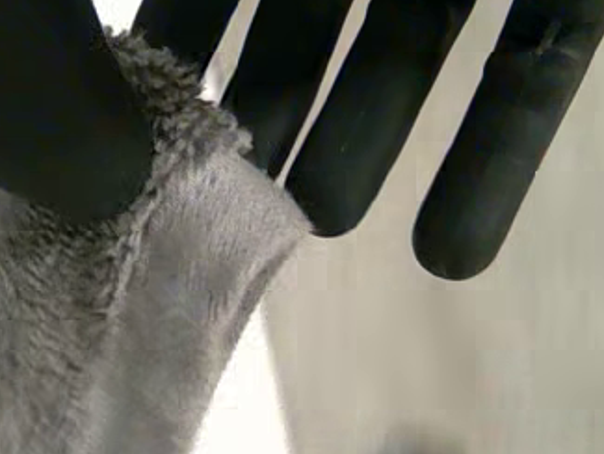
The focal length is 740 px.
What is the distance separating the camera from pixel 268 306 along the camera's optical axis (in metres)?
0.65

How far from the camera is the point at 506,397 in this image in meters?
0.59

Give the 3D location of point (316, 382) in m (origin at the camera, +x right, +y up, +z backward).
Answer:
(0.012, -0.135, -0.636)

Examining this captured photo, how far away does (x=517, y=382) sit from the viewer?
59.0 cm

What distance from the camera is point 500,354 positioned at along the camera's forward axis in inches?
23.39

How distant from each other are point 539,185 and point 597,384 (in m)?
0.16

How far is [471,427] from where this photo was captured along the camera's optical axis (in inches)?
23.61

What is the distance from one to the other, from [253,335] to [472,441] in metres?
0.20

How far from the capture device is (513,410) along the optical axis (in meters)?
0.59

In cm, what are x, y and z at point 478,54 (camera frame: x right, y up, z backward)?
(13.9, 13.6, -60.2)

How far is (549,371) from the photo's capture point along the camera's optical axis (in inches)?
22.97

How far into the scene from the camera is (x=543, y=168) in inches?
23.13

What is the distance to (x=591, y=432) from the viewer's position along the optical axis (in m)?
0.57

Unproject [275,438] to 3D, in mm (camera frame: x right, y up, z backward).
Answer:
(-23, -183, -631)
